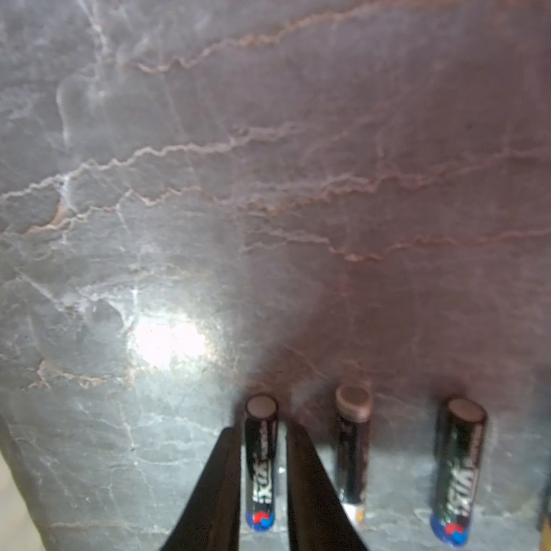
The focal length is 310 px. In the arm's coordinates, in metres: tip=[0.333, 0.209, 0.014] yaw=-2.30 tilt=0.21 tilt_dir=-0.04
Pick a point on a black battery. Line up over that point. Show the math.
Black battery: at (260, 476)
Going straight down, the gripper lands at: (260, 446)
Error right in the picture ≈ 0.000 m
Error up in the picture ≈ -0.005 m
Picture right, in the arm's axes = (cos(yaw), sin(yaw)) = (cos(-2.30), sin(-2.30)) = (-0.666, -0.746)
Picture up, in the arm's axes = (-sin(yaw), cos(yaw)) = (0.746, -0.666)
Move = error right * picture right + error up * picture up = 0.000 * (-0.666, -0.746) + (-0.005) * (0.746, -0.666) = (-0.004, 0.003) m
New position = tip + move = (0.333, 0.209) + (-0.004, 0.003) = (0.329, 0.212) m
Distance to move = sqrt((-0.004)^2 + 0.003^2) = 0.005 m
Lined up already (within 0.02 m)? 0.005 < 0.02, so yes
